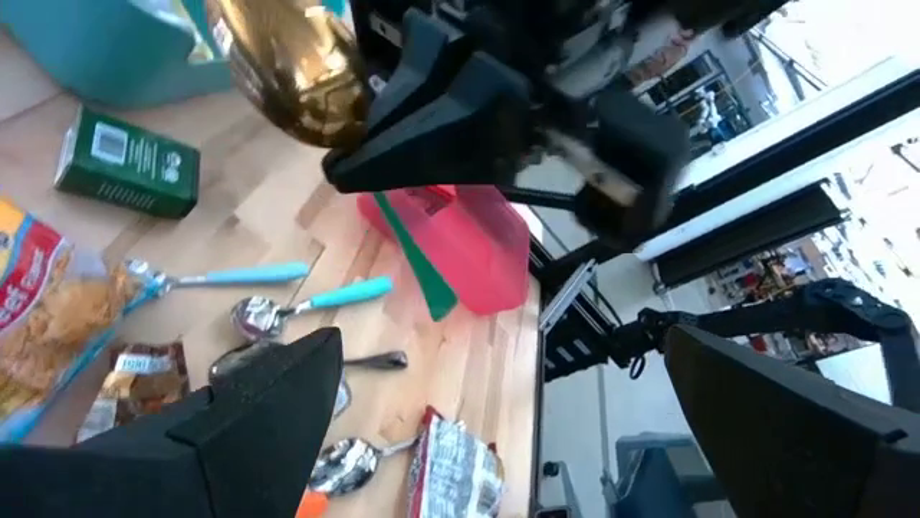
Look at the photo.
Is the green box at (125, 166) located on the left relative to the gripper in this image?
Yes
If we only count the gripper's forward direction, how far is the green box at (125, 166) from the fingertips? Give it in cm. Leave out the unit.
23.4
